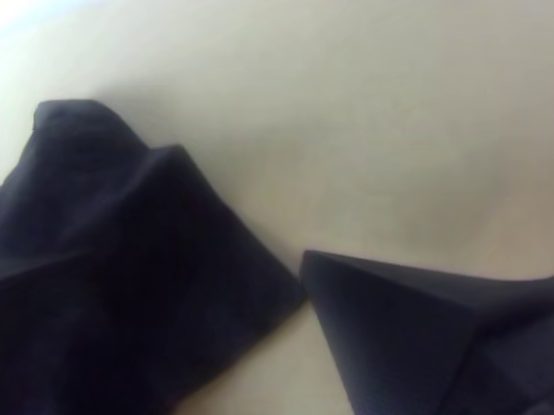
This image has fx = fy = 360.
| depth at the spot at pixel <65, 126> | 13.6 centimeters |
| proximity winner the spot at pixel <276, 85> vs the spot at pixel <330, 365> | the spot at pixel <330, 365> |
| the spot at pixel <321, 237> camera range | 14.5 centimeters |
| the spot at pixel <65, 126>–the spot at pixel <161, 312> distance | 9.3 centimeters |
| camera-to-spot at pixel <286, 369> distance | 12.7 centimeters |
